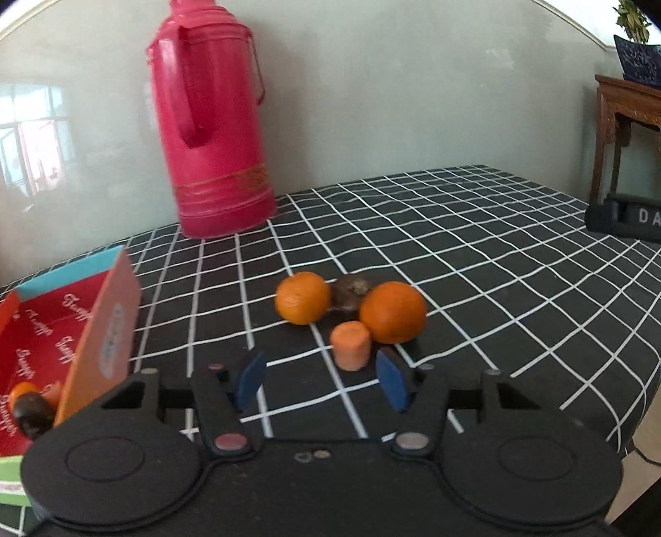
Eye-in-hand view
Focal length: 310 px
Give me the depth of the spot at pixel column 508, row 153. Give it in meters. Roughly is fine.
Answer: 0.63
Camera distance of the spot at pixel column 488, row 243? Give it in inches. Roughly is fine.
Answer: 12
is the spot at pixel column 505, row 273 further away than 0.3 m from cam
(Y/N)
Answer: N
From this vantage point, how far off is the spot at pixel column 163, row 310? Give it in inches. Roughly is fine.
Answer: 10
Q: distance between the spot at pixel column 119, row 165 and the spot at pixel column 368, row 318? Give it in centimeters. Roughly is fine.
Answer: 49
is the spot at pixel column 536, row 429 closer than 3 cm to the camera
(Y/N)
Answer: N
